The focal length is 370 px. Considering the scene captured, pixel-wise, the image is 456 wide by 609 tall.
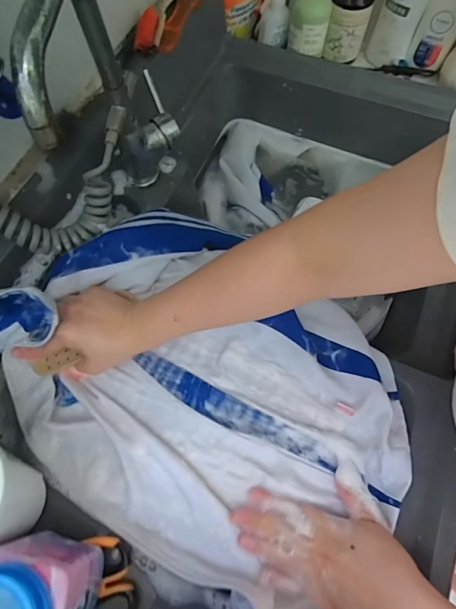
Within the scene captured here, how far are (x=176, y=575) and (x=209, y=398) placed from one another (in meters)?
0.176

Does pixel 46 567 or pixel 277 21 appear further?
pixel 277 21

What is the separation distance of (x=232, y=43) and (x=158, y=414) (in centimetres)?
75.7

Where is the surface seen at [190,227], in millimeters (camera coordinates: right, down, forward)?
(-56, -113, 540)

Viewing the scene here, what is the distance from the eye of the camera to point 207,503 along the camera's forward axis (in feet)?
1.360

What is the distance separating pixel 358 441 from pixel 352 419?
24mm

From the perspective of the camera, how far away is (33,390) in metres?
0.451

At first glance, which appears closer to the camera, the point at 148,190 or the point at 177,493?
the point at 177,493

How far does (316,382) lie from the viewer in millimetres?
462

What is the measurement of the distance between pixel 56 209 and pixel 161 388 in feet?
0.944

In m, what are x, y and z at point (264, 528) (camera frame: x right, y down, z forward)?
(0.038, 0.233, 0.402)

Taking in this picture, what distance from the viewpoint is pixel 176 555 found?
394 millimetres

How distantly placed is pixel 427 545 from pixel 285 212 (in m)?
0.594

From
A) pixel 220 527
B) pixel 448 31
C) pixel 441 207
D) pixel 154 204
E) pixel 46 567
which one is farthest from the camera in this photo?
pixel 448 31

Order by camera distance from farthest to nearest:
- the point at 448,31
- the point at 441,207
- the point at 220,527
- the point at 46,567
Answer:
the point at 448,31, the point at 220,527, the point at 46,567, the point at 441,207

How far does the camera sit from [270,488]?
0.416 meters

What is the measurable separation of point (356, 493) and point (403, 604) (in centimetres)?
9.5

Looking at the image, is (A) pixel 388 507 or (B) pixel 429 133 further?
(B) pixel 429 133

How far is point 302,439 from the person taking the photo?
44.1cm

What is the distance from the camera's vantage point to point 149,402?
45.9 centimetres

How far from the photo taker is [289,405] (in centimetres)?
45.9

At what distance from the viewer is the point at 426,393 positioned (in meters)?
0.451

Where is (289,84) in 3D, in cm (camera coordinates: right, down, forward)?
(12.4, -44.7, 74.5)
